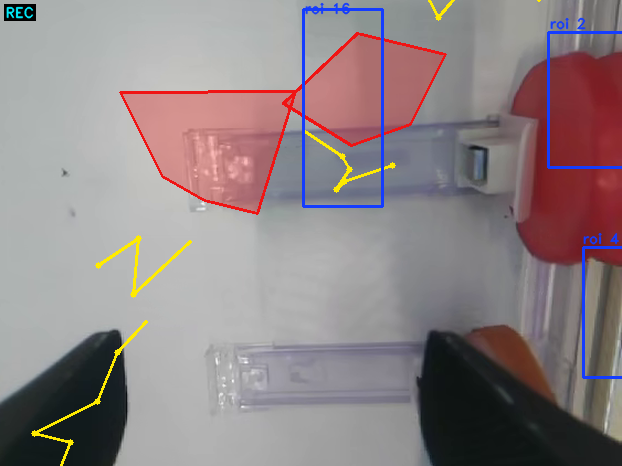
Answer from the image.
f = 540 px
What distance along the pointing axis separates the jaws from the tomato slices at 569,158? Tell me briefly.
The tomato slices at 569,158 is 81 mm ahead.
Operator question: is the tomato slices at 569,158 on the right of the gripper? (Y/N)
Y
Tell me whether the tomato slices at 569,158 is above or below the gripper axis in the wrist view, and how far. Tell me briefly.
Target offset 23 mm up.
